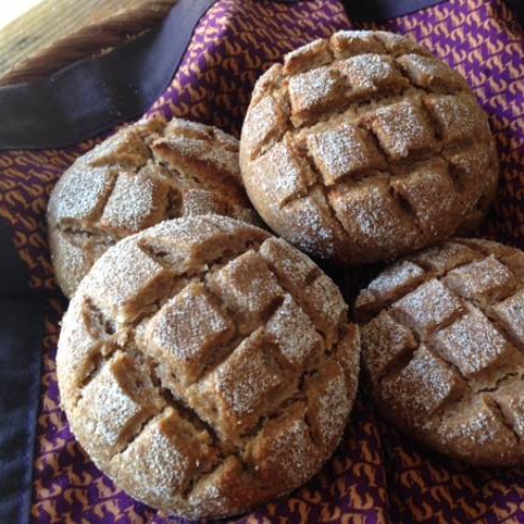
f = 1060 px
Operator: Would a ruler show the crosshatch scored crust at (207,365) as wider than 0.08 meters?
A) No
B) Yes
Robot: B
